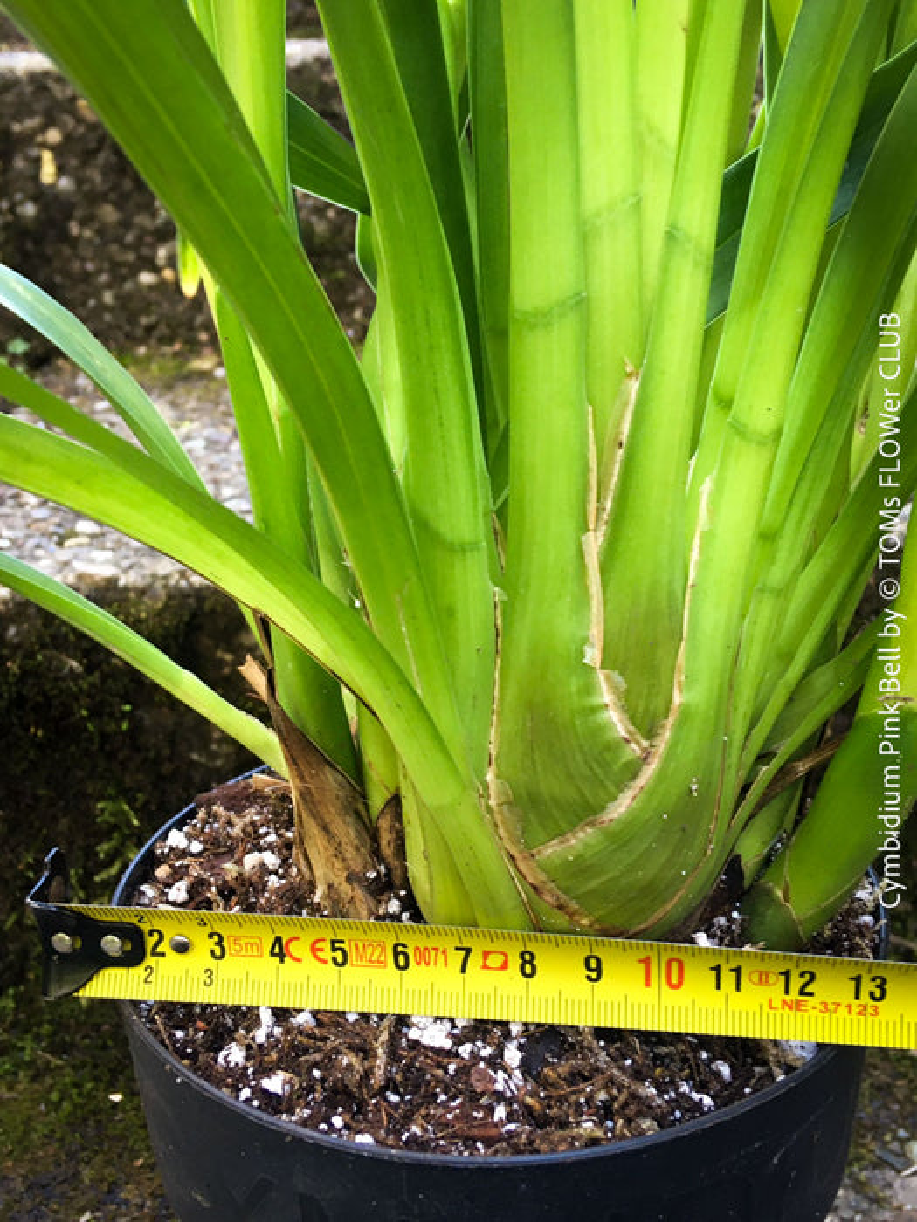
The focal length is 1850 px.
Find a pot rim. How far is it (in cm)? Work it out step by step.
Pixel: (463, 1161)
Endpoints: (123, 1015), (856, 1057)
Span in pixels = √((856 - 123)² + (1057 - 1015)²) = 734 px
Real span ≈ 11.5 cm
Distance from the camera = focal length × real span / span in pixels = 1850 × 11.5 / 734 = 29.0 cm
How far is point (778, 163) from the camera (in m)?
0.282
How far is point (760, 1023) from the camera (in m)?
0.297
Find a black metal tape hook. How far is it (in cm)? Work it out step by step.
Pixel: (75, 934)
Endpoints: (41, 877), (96, 971)
Span in pixels = √((96 - 41)² + (971 - 877)²) = 109 px
Real span ≈ 1.8 cm
Distance from the camera = focal length × real span / span in pixels = 1850 × 1.8 / 109 = 30.6 cm
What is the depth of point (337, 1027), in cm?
31.3
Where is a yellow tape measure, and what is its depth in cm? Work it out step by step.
Pixel: (470, 971)
Endpoints: (44, 943), (910, 1006)
Span in pixels = √((910 - 44)² + (1006 - 943)²) = 868 px
Real span ≈ 14.2 cm
Distance from the camera = focal length × real span / span in pixels = 1850 × 14.2 / 868 = 30.3 cm
